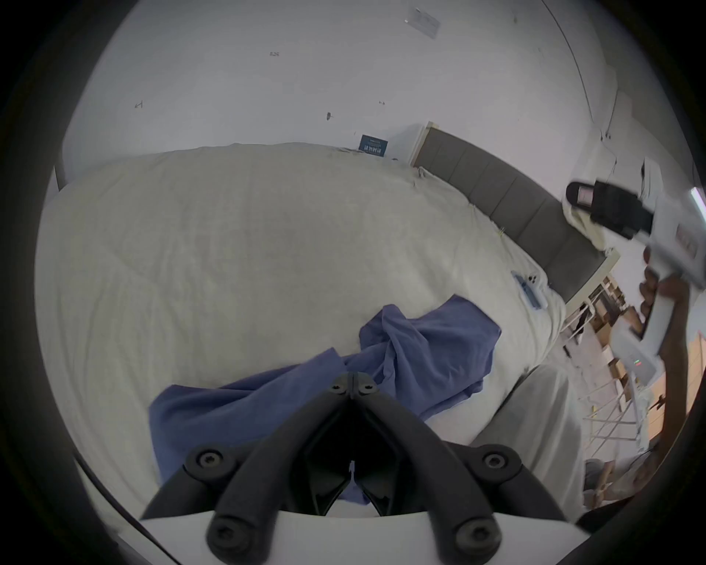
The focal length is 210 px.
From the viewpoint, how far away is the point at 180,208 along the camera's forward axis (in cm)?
30.9

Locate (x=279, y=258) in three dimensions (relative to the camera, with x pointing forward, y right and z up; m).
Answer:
(0.305, -0.113, 0.037)

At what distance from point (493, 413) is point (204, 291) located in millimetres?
463

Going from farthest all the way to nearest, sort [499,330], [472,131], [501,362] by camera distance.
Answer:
[472,131] > [501,362] > [499,330]

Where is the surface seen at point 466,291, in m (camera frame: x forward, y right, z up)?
(0.404, 0.243, -0.018)

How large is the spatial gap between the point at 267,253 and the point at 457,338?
29.6 centimetres

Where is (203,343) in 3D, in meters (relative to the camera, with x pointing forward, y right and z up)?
(0.186, -0.167, -0.067)

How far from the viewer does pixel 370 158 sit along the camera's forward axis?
927mm

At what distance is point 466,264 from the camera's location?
478mm

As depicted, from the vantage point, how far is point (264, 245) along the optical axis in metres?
0.314

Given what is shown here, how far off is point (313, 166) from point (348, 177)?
0.412 ft

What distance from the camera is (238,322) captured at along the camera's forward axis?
22.0 centimetres

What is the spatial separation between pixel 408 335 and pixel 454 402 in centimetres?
11.2

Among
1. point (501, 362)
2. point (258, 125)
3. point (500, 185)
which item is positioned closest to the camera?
point (501, 362)

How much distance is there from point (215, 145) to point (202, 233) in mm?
801

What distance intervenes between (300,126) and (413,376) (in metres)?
1.113

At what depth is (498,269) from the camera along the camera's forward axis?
1.728ft

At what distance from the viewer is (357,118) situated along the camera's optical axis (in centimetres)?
88.2

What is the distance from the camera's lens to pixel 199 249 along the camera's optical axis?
26.3 cm

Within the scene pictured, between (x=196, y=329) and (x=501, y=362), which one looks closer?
(x=196, y=329)

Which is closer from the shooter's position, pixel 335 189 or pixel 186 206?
pixel 186 206

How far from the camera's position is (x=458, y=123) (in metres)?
1.045

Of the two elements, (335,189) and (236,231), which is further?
(335,189)
